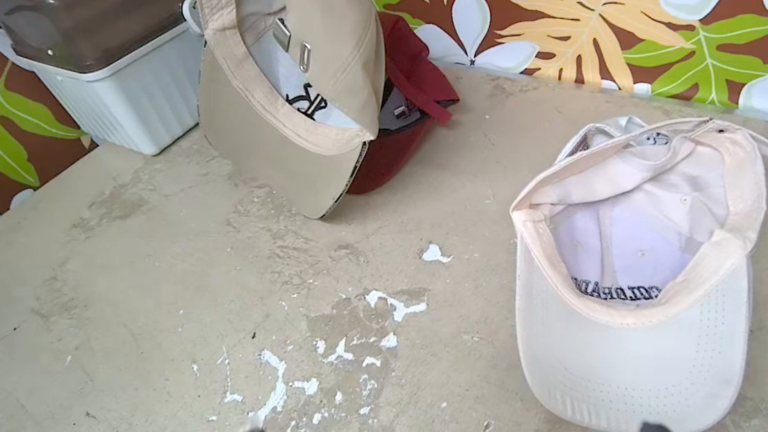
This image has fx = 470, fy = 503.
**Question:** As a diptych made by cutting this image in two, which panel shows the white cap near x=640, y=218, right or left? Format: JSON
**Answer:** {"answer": "right"}

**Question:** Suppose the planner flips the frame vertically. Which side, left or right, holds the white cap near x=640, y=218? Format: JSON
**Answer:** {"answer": "right"}

